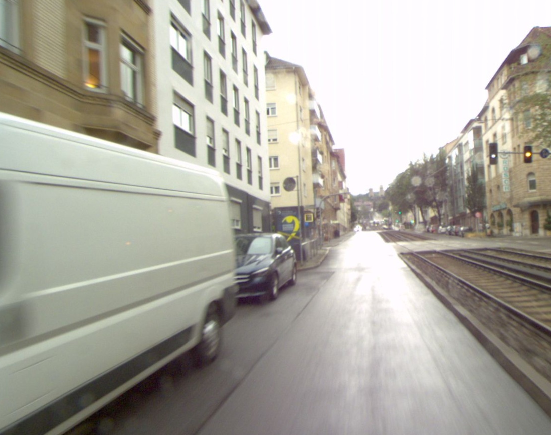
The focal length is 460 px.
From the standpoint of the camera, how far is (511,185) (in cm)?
4780

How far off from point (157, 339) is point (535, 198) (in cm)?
4709

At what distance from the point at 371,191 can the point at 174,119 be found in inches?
1254

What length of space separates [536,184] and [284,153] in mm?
26211

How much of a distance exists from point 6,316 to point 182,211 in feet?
8.22

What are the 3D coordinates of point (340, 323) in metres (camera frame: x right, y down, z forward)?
(1.25, 1.92, 8.14)

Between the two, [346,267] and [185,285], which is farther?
[346,267]

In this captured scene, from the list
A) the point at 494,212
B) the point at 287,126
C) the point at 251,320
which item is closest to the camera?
the point at 251,320

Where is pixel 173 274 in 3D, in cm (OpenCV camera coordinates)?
(-95, 58, 491)

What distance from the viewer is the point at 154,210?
4718 mm

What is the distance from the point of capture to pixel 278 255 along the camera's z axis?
11.5 m

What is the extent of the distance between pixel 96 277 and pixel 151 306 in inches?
31.4

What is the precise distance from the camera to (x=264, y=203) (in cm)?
3018

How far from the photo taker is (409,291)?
1374 centimetres

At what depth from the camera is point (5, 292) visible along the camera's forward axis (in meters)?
2.94

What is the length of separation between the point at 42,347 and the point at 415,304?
9.62m

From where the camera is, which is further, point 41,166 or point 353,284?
point 353,284

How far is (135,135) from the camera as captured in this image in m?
13.6

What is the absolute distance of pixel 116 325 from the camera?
154 inches

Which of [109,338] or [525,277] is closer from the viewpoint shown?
[109,338]

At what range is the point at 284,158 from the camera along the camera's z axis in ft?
157

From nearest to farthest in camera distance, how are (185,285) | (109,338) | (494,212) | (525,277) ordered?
1. (109,338)
2. (185,285)
3. (525,277)
4. (494,212)

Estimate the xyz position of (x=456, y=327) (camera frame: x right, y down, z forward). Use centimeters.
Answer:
(329, 199, 769)
